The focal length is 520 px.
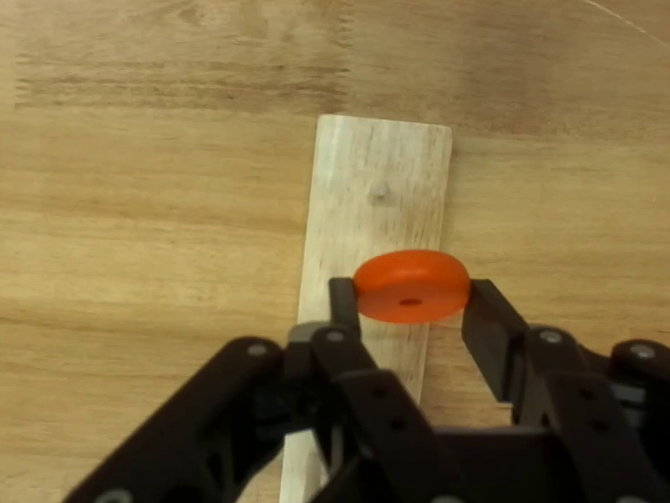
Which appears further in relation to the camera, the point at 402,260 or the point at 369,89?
the point at 369,89

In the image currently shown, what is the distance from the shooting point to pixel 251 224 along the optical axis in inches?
8.56

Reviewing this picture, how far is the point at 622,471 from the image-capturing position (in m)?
0.077

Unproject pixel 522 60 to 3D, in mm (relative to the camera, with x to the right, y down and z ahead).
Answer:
(77, -79, 217)

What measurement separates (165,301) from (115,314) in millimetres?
22

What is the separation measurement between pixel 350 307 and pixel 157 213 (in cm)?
11.1

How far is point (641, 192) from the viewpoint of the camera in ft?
0.735

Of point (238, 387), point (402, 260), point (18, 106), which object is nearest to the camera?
point (238, 387)

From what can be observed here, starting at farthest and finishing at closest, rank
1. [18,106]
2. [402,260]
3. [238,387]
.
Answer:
1. [18,106]
2. [402,260]
3. [238,387]

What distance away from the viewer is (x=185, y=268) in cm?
21.8

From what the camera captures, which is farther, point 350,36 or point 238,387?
point 350,36

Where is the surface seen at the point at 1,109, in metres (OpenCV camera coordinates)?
(-0.137, -0.058, 0.209)

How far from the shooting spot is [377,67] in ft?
0.704

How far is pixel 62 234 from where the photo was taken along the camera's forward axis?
214 mm

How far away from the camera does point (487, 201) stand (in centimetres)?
22.1

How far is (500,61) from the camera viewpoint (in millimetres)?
217

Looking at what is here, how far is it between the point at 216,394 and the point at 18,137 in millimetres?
170

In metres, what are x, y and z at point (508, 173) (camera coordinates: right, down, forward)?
(0.072, -0.033, 0.221)

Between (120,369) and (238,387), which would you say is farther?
(120,369)

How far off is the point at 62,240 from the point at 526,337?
18.4 centimetres

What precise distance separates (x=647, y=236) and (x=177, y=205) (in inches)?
7.81

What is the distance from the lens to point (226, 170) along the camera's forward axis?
215 millimetres
